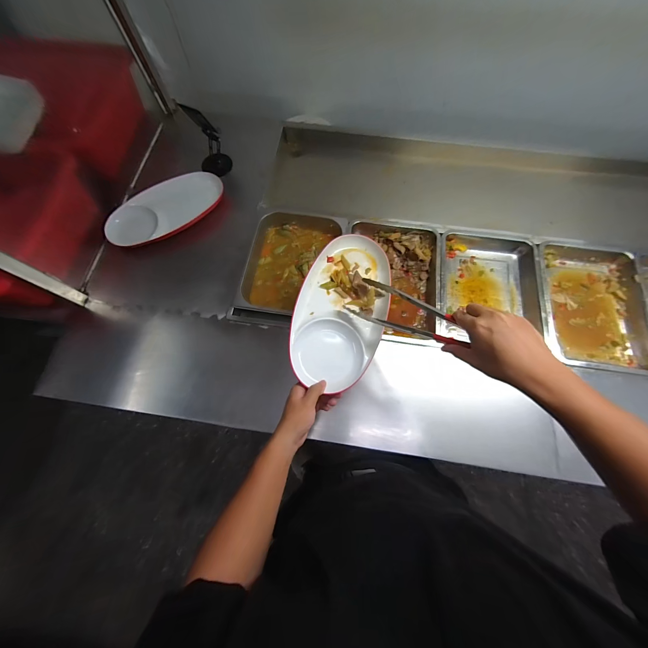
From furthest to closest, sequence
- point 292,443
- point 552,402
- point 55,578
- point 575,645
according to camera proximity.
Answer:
point 55,578 > point 292,443 > point 552,402 > point 575,645

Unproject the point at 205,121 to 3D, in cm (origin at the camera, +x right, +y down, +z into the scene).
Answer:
(-31.9, -54.3, 73.4)

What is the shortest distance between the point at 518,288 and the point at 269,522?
80.3cm

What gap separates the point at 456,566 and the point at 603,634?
0.317ft

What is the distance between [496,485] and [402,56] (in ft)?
6.795

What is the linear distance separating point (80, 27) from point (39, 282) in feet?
2.898

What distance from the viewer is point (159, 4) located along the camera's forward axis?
93.9 centimetres

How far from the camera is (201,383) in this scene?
646 millimetres

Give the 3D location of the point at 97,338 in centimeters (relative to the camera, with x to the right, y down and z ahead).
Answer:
(-69.9, 4.5, 84.4)

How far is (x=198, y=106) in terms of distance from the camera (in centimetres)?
118.9

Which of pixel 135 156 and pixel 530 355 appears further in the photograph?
pixel 135 156

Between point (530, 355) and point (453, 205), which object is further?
point (453, 205)

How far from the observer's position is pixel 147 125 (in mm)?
912

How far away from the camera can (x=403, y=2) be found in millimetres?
1208

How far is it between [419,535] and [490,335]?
0.242 metres

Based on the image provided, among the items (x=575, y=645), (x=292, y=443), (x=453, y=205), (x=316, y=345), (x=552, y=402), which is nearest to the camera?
(x=575, y=645)

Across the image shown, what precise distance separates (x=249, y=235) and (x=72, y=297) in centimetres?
46.6

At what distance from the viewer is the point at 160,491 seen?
123.2 centimetres

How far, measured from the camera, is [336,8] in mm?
1225

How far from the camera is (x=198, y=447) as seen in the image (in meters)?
1.280

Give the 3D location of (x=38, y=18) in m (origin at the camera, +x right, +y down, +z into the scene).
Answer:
(-0.819, -0.877, 0.783)

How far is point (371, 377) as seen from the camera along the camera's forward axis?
69.8 cm

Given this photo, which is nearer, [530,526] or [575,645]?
[575,645]
